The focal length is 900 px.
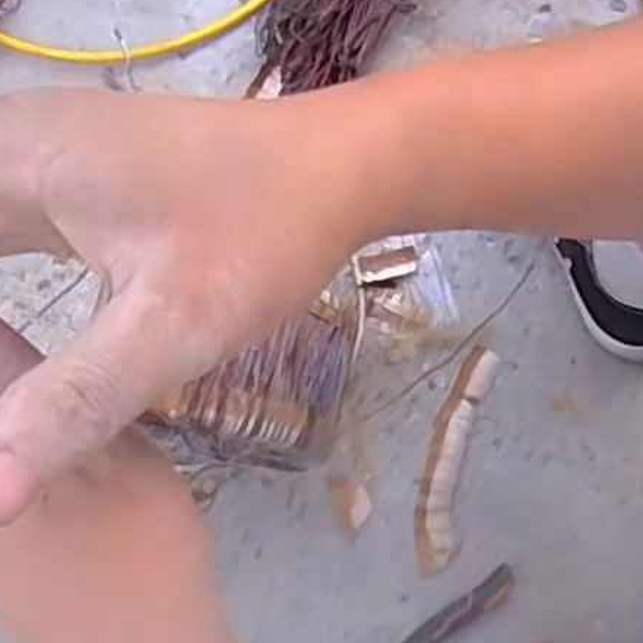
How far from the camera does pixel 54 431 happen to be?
182 mm

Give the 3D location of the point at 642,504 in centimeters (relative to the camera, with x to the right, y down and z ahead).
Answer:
(22.4, 12.7, 63.6)

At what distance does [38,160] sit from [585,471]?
537mm

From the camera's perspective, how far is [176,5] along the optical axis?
73.1 centimetres

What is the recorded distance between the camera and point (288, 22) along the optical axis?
2.250 feet

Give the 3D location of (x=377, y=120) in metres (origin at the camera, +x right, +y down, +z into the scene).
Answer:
(0.014, -0.050, 0.221)

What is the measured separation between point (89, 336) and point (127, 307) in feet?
0.033

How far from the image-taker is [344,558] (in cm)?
61.9

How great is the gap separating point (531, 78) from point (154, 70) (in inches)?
20.41

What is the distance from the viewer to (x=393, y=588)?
0.618 meters

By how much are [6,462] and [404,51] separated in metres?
0.625

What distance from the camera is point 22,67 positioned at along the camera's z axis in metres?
0.697

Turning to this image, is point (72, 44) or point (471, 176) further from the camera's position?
point (72, 44)

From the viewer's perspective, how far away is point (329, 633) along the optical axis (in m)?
0.605

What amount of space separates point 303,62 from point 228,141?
0.504 m

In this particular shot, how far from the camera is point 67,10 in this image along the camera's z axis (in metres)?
0.723

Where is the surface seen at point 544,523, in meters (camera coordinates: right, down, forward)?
(0.153, 0.138, 0.628)

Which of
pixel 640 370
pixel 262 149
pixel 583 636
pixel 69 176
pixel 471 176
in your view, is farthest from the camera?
pixel 640 370

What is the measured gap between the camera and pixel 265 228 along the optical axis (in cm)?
20.2

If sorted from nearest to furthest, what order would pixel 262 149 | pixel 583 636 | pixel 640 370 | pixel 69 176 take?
pixel 69 176 → pixel 262 149 → pixel 583 636 → pixel 640 370

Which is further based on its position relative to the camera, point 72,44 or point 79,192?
point 72,44

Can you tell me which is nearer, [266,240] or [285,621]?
[266,240]

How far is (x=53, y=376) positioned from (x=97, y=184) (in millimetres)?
41
